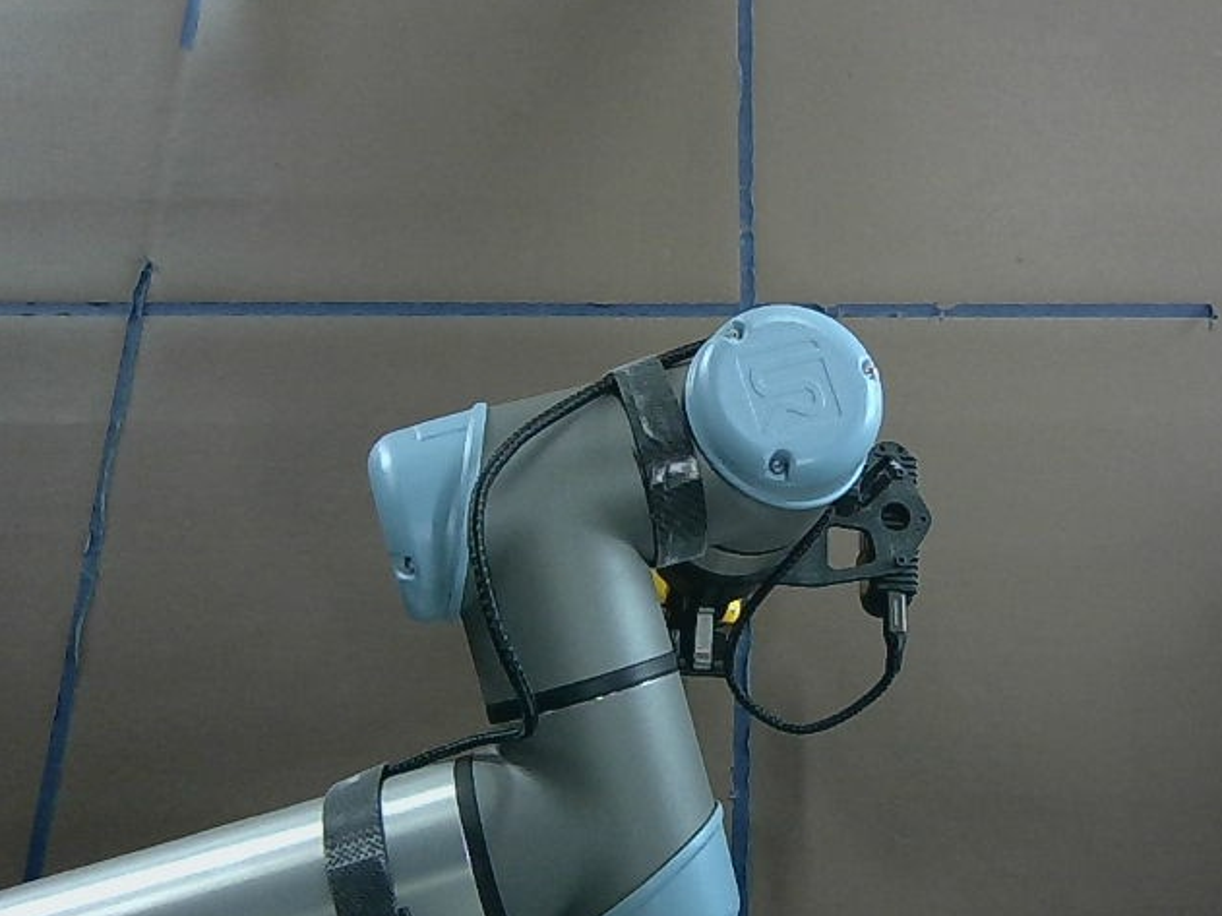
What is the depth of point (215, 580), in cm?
82.8
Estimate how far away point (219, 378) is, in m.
0.878
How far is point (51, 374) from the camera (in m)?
0.875
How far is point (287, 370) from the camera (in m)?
0.886
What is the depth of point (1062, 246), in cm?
91.8
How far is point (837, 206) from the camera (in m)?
0.931
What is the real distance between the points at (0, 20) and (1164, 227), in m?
0.841
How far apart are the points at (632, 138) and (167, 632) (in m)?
0.442
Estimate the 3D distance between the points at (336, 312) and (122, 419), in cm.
14.8
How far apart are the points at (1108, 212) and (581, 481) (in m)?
0.555
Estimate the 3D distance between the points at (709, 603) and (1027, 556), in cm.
25.1
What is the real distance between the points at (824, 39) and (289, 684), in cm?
57.1
